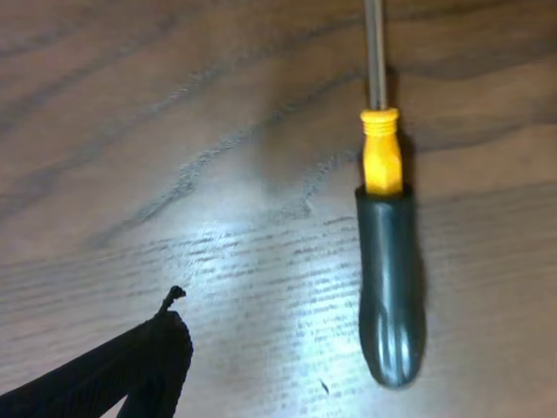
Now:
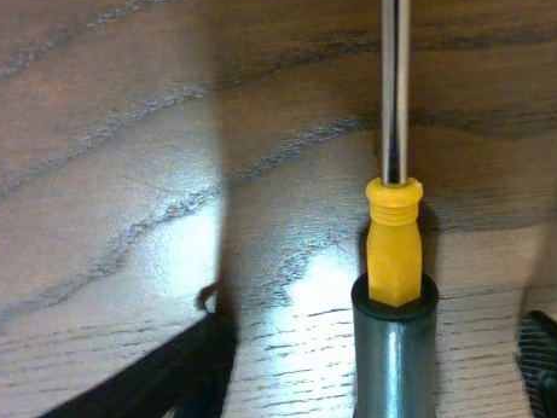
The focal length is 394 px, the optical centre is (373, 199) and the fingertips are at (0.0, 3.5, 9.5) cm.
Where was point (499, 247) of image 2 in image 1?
[458, 162]
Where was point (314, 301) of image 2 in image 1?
[328, 211]
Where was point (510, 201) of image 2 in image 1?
[462, 126]
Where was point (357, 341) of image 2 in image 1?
[359, 228]
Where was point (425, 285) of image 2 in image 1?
[406, 186]
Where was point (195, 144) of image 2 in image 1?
[245, 94]
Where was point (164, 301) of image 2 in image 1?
[220, 216]
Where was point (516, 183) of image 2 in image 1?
[463, 112]
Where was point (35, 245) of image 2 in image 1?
[132, 175]
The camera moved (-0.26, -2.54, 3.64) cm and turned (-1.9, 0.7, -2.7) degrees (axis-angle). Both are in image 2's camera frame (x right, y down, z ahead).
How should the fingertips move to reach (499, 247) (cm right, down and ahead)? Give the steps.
In image 1: (458, 162)
Lens distortion: small
Corrected for the turn = (458, 162) rotated by (1.9, -0.7, 2.7) degrees = (455, 153)
Parallax in y = 153 - 247 = -94 px
Pixels from centre = 153 - 199 = -46 px
Depth = (focal length * move down - pixels from centre * move ahead) / parallax = (394 * (-2.54) - (-46) * 3.64) / (-94) = (-1000.76 - (-167.44)) / (-94) = -833.32 / (-94) = 8.9 cm
Right of the camera = (x - centre x) * depth / focal length = (499 - 373) * 8.9 / 394 = 2.8 cm
Down from the camera = (y - centre y) * depth / focal length = (247 - 199) * 8.9 / 394 = 1.1 cm
Offset = (right, down, depth) - fingertips = (2.8, 1.1, 8.9) - (0.0, 3.5, 9.5) = (2.8, -2.4, -0.6) cm
Between the fingers? no
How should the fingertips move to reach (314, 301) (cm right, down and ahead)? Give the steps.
In image 1: (328, 211)
Lens distortion: small
Corrected for the turn = (328, 211) rotated by (1.9, -0.7, 2.7) degrees = (323, 196)
Parallax in y = 196 - 301 = -105 px
Pixels from centre = 196 - 199 = -3 px
Depth = (focal length * move down - pixels from centre * move ahead) / parallax = (394 * (-2.54) - (-3) * 3.64) / (-105) = (-1000.76 - (-10.92)) / (-105) = -989.84 / (-105) = 9.4 cm
Right of the camera = (x - centre x) * depth / focal length = (314 - 373) * 9.4 / 394 = -1.4 cm
Down from the camera = (y - centre y) * depth / focal length = (301 - 199) * 9.4 / 394 = 2.4 cm
Offset = (right, down, depth) - fingertips = (-1.4, 2.4, 9.4) - (0.0, 3.5, 9.5) = (-1.4, -1.1, -0.1) cm
Between the fingers? yes
